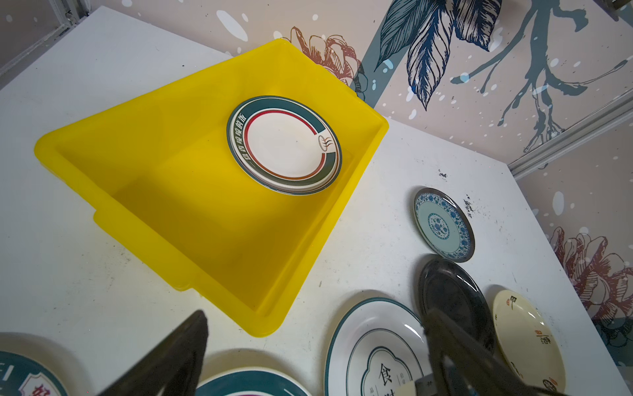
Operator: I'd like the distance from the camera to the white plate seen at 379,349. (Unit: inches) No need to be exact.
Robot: 11 in.
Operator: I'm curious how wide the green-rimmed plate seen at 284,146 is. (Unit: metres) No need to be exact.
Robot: 0.19 m.
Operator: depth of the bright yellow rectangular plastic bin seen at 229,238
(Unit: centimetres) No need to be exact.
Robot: 29 cm.
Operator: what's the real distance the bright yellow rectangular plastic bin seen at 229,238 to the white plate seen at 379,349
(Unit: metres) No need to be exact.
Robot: 0.24 m.
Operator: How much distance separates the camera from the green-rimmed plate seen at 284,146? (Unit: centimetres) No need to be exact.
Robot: 38 cm.
